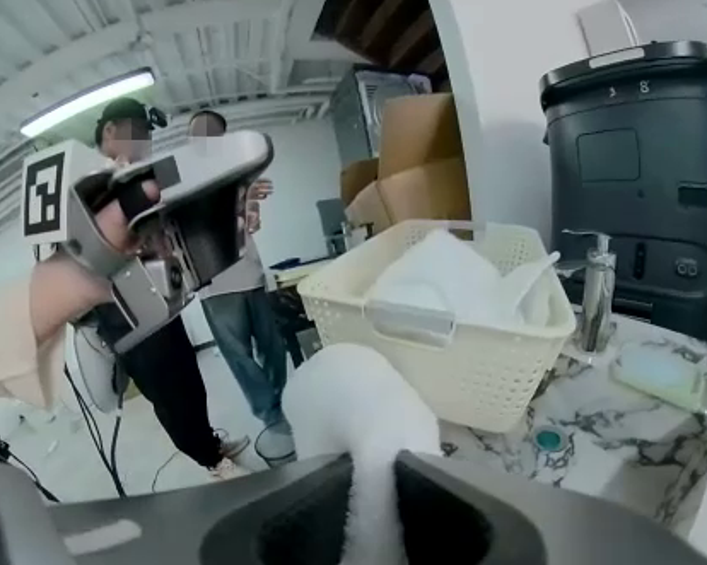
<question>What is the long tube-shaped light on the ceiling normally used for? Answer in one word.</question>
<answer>Lighting</answer>
<question>Which has the larger depth value, the surface at (496,244) or the faucet located at (595,297)?</question>
<answer>the surface at (496,244)</answer>
<question>How far do you reckon the surface at (204,268) is from the faucet located at (595,297) in centimetres?</question>
<answer>46 centimetres</answer>
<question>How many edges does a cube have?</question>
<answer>A cube has twelve edges.</answer>
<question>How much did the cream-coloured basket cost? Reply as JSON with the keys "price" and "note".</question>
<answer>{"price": null, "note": "The photo can't show what the basket cost."}</answer>
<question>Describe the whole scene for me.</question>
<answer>A gripper holds a fluffy white item in front of a marble-patterned counter, where a cream basket holds more white items near a chrome fixture. A large black container stands behind the counter on the right. On the left, two people stand in a bright room with a white ceiling, and another gripper-like device is held up close to the camera.</answer>
